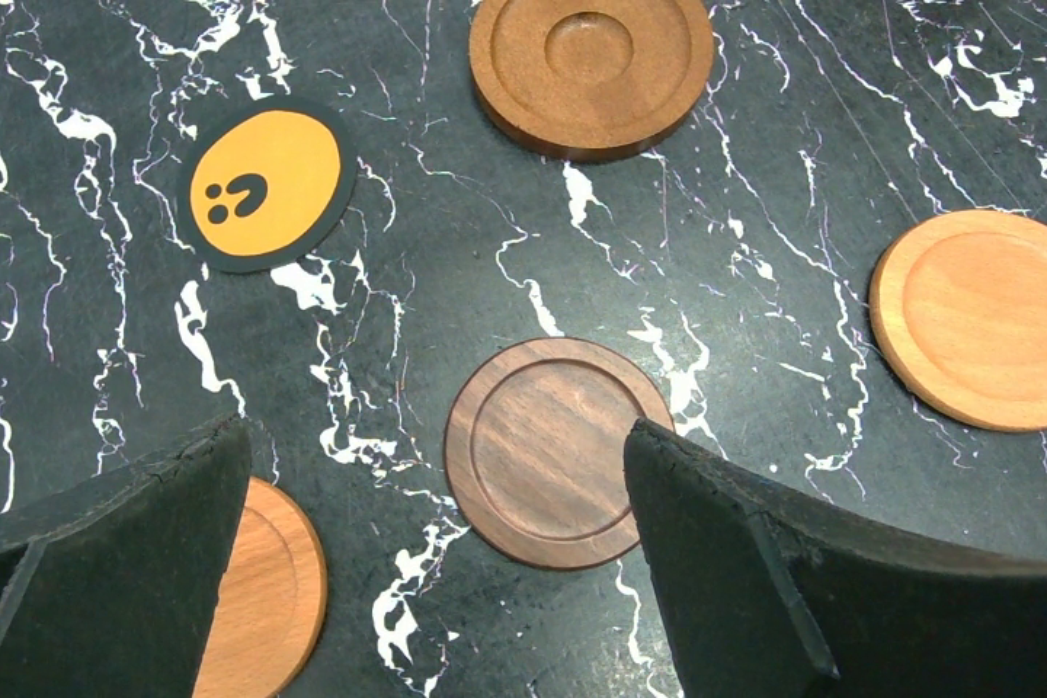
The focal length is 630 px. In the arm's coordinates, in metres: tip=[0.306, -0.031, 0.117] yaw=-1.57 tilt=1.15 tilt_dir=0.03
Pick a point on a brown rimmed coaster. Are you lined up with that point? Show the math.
Brown rimmed coaster: at (553, 400)
Going straight down, the gripper lands at: (453, 469)
Error right in the image ≈ 0.039 m
Error up in the image ≈ 0.027 m
Image right, in the arm's axes = (cos(yaw), sin(yaw)) = (cos(-1.57), sin(-1.57)) = (0.001, -1.000)
Image up, in the arm's axes = (-sin(yaw), cos(yaw)) = (1.000, 0.001)
Move = error right * image right + error up * image up = 0.039 * (0.001, -1.000) + 0.027 * (1.000, 0.001) = (0.027, -0.039) m
Target = tip + move = (0.306, -0.031) + (0.027, -0.039) = (0.333, -0.070) m
Distance to move = sqrt(0.027^2 + (-0.039)^2) = 0.047 m
Lined up (within 0.02 m)? 0.047 >= 0.02, so no
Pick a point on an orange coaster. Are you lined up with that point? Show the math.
Orange coaster: at (972, 282)
Going straight down, the gripper lands at: (453, 469)
Error right in the image ≈ 0.206 m
Error up in the image ≈ 0.072 m
Image right, in the arm's axes = (cos(yaw), sin(yaw)) = (cos(-1.57), sin(-1.57)) = (0.001, -1.000)
Image up, in the arm's axes = (-sin(yaw), cos(yaw)) = (1.000, 0.001)
Move = error right * image right + error up * image up = 0.206 * (0.001, -1.000) + 0.072 * (1.000, 0.001) = (0.072, -0.206) m
Target = tip + move = (0.306, -0.031) + (0.072, -0.206) = (0.378, -0.237) m
Distance to move = sqrt(0.072^2 + (-0.206)^2) = 0.218 m
Lined up (within 0.02 m)? 0.218 >= 0.02, so no
